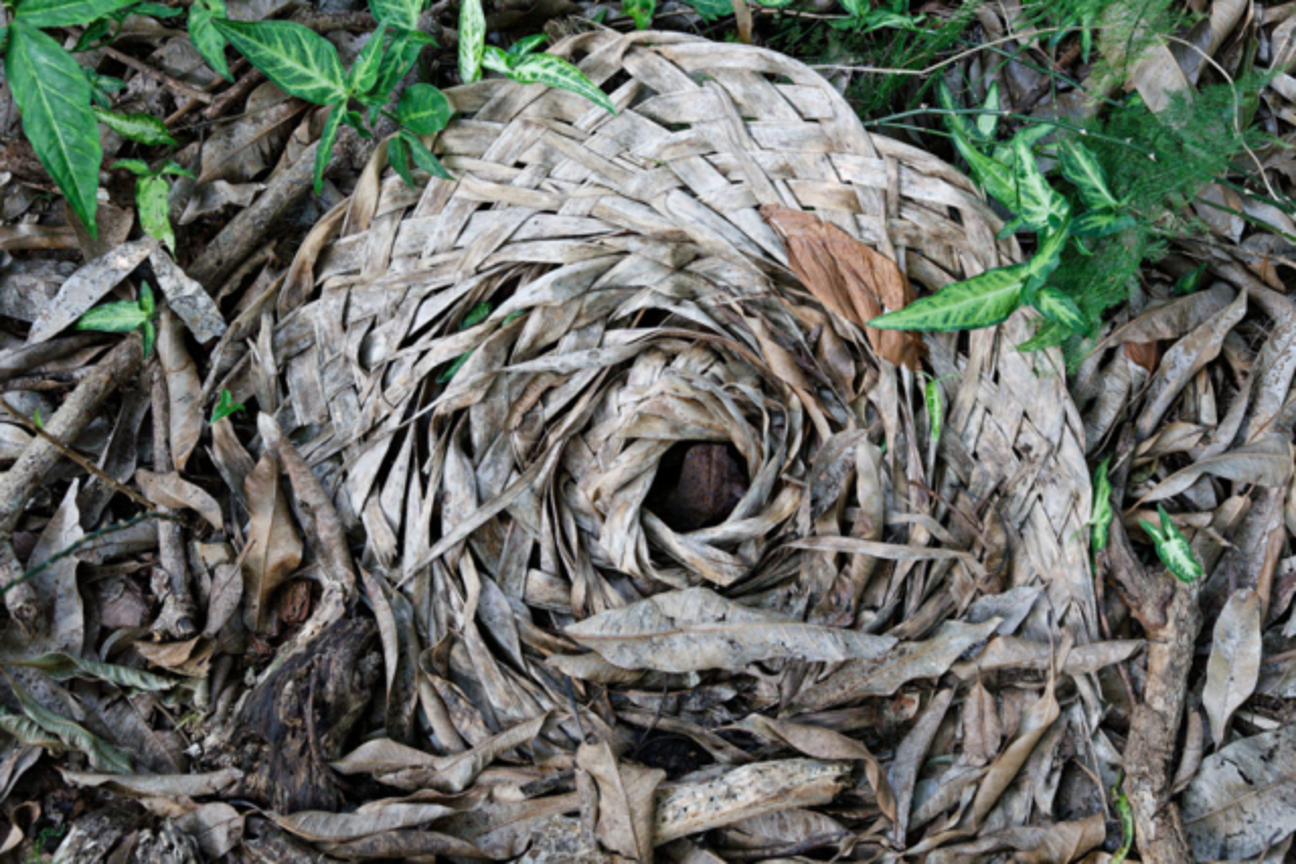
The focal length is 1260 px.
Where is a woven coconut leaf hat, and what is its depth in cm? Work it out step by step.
Pixel: (671, 397)
Edge pixels: (282, 306), (1084, 506)
Apparent span = √((1084 − 282)² + (506 − 306)²) = 827 px
Physical span ≈ 44.4 cm
Depth = focal length × physical span / apparent span = 1260 × 44.4 / 827 = 67.6 cm
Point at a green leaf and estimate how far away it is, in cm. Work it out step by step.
Pixel: (962, 304)
Edge pixels: (871, 326), (1023, 284)
Apparent span = √((1023 − 871)² + (326 − 284)²) = 158 px
Physical span ≈ 7.4 cm
Depth = focal length × physical span / apparent span = 1260 × 7.4 / 158 = 59.0 cm
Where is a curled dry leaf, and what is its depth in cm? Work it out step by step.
Pixel: (713, 634)
Edge pixels: (568, 630), (892, 642)
Apparent span = √((892 − 568)² + (642 − 630)²) = 324 px
Physical span ≈ 16.9 cm
Depth = focal length × physical span / apparent span = 1260 × 16.9 / 324 = 65.7 cm
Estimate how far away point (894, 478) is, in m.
0.671
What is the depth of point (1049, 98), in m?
0.709
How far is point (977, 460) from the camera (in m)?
0.666
